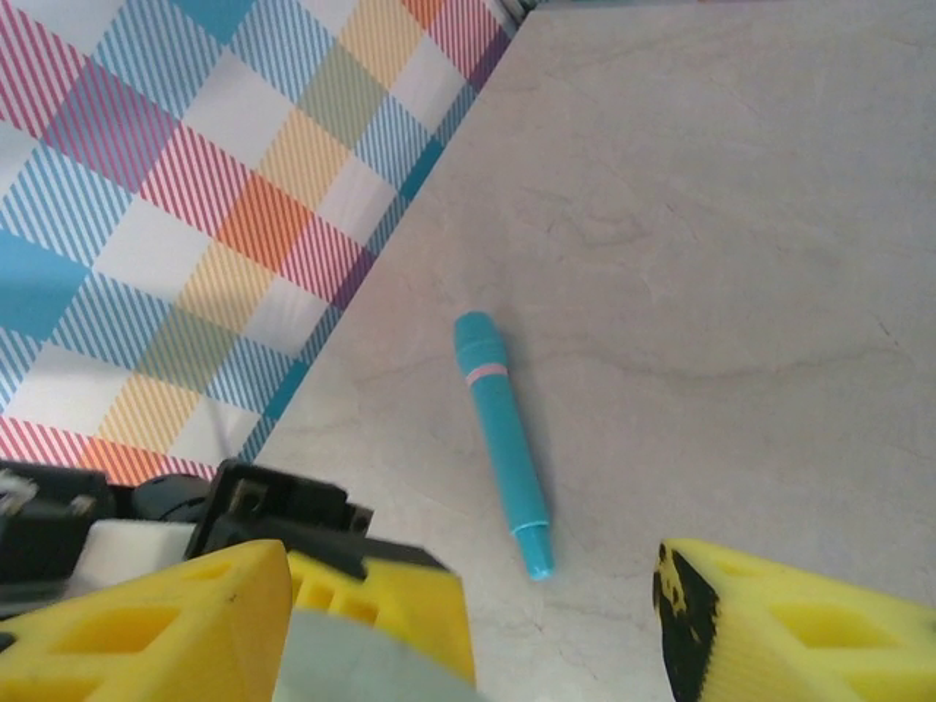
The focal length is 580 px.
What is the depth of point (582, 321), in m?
0.499
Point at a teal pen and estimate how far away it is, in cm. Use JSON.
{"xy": [502, 439], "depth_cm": 46.6}
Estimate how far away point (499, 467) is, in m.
0.458
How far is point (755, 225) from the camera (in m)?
0.436
